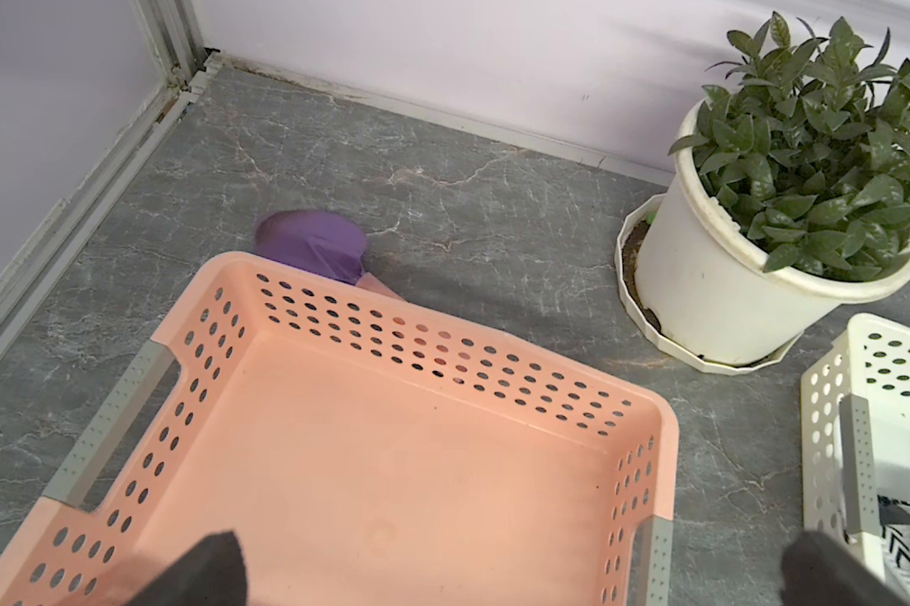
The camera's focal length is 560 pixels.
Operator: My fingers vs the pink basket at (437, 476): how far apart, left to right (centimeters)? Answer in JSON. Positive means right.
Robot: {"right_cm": -4.2}
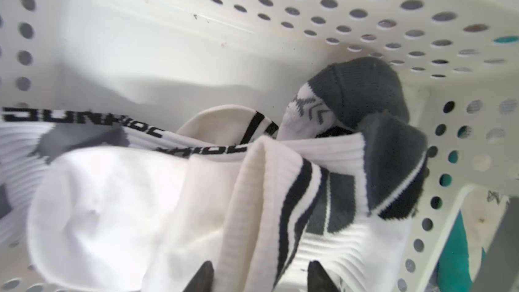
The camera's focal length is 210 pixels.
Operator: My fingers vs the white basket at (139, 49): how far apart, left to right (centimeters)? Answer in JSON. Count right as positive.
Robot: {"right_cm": -8.4}
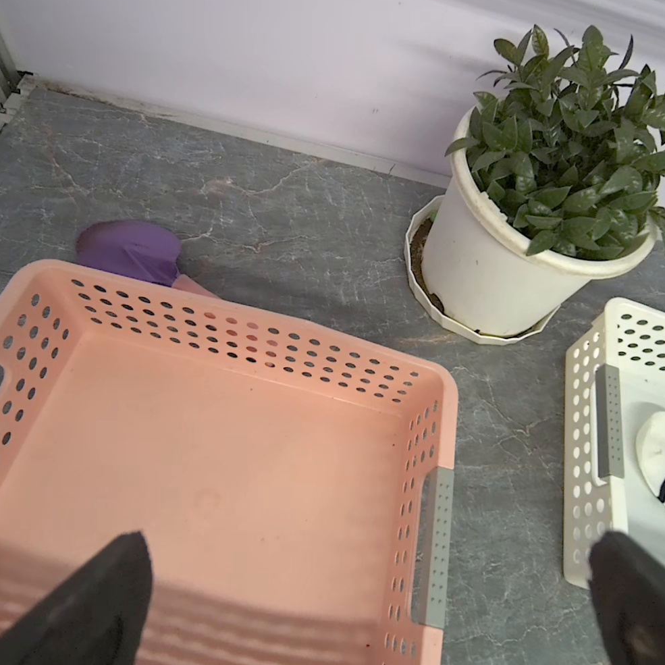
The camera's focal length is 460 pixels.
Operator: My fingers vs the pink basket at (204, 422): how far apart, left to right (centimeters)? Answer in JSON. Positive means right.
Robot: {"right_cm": -11.9}
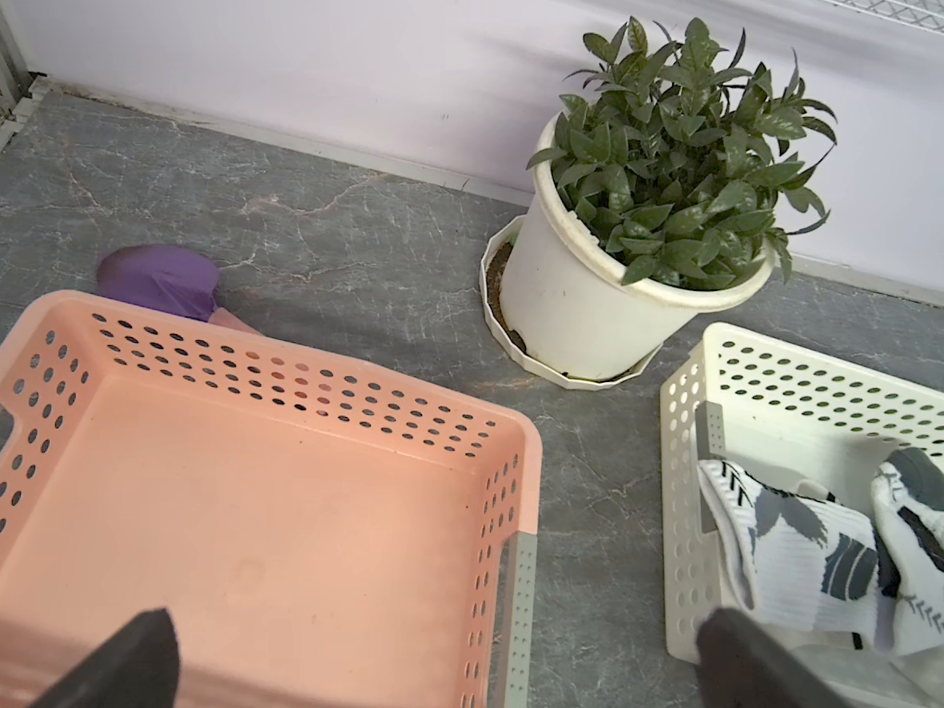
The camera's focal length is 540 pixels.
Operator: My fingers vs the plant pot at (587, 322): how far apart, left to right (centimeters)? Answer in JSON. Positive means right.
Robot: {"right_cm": 11.1}
